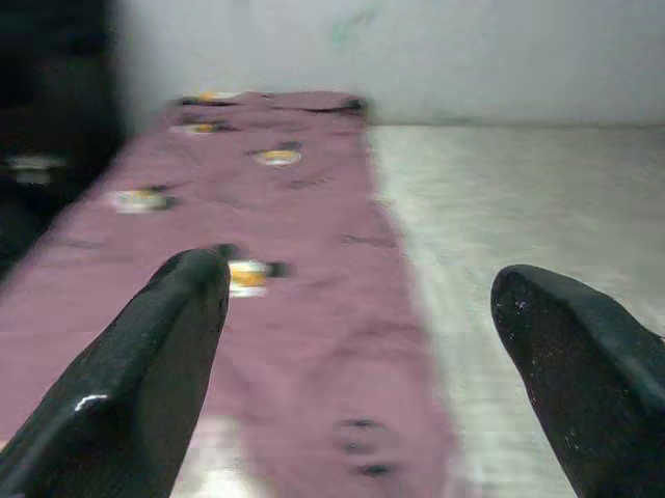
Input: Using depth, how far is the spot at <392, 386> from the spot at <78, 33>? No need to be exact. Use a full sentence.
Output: Taking depth into account, the spot at <392, 386> and the spot at <78, 33> are 97 centimeters apart.
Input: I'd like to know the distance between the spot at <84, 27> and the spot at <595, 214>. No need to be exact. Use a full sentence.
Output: distance from the spot at <84, 27> to the spot at <595, 214> is roughly 115 centimeters
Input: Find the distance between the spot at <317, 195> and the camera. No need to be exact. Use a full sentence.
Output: Measured from the camera, the spot at <317, 195> is 86 centimeters away.
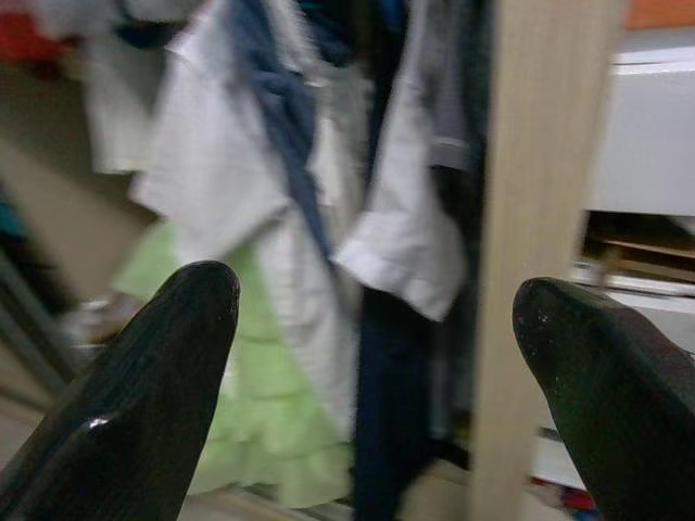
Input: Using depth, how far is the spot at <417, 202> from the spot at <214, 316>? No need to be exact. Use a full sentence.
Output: Taking depth into account, the spot at <417, 202> and the spot at <214, 316> are 27 centimeters apart.
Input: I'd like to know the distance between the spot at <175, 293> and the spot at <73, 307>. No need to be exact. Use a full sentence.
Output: distance from the spot at <175, 293> to the spot at <73, 307> is roughly 95 centimeters
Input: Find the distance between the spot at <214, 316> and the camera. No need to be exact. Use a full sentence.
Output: Measured from the camera, the spot at <214, 316> is 9 centimeters away.
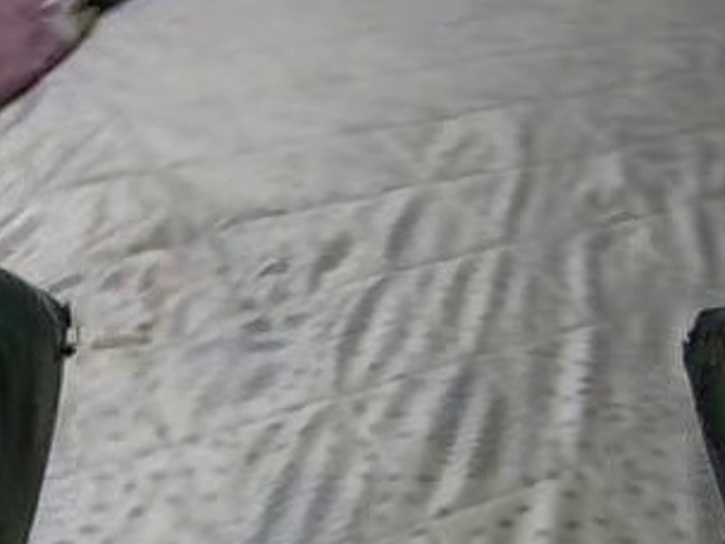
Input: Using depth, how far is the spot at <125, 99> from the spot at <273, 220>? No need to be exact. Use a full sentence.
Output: Taking depth into account, the spot at <125, 99> and the spot at <273, 220> are 23 centimeters apart.
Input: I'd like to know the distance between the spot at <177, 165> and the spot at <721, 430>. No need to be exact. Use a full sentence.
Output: distance from the spot at <177, 165> to the spot at <721, 430> is roughly 69 centimeters
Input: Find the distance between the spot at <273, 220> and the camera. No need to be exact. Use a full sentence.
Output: Measured from the camera, the spot at <273, 220> is 71 centimeters away.
